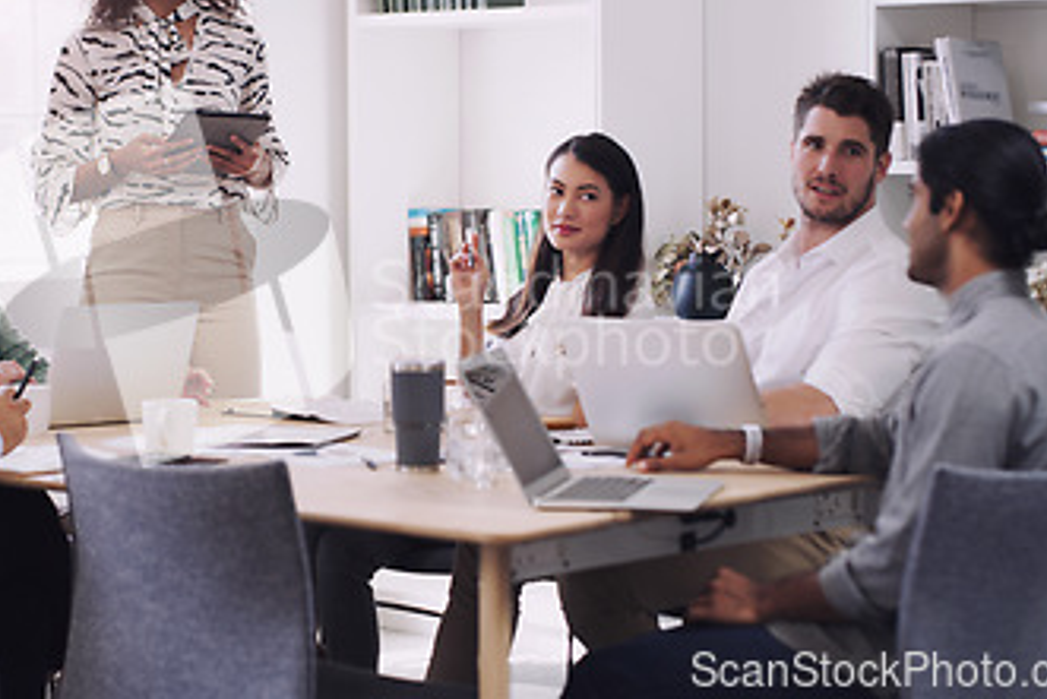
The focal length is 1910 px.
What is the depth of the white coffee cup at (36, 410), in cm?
339.5
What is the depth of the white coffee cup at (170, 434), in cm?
303.3
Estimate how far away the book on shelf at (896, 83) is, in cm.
462.5
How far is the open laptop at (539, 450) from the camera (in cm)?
268.2
